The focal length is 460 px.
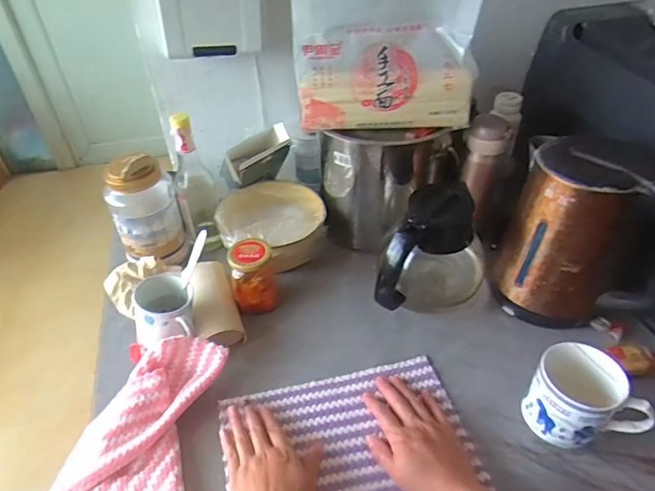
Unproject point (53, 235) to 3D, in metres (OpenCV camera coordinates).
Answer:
(-1.089, -0.039, 1.775)

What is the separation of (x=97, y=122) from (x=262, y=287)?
1705 mm

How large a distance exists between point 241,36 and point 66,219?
144.2cm

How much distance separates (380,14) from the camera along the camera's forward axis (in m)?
0.601

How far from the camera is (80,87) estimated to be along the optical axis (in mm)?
1884

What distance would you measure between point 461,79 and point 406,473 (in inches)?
19.04

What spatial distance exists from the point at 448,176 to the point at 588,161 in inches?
8.75

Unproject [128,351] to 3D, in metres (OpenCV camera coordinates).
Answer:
(-0.293, 0.156, 0.661)

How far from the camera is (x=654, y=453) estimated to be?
51.9 cm

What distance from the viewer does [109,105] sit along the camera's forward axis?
6.441 ft

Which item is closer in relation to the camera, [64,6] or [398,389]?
[398,389]

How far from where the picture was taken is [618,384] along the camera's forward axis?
0.509 metres

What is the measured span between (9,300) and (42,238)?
319 mm

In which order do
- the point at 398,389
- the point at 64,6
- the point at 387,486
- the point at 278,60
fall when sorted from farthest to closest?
the point at 64,6, the point at 278,60, the point at 398,389, the point at 387,486

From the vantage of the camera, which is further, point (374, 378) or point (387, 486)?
point (374, 378)

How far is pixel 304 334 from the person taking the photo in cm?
68.4

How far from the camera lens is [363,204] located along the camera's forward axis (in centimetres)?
77.3

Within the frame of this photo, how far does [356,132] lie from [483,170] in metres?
0.206

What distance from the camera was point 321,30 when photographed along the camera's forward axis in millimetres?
610

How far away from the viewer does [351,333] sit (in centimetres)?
68.1

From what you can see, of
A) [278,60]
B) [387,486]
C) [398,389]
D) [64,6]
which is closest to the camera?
[387,486]

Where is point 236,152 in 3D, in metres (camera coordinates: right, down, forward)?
(-0.154, -0.156, 0.778)

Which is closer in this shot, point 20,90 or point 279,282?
point 279,282
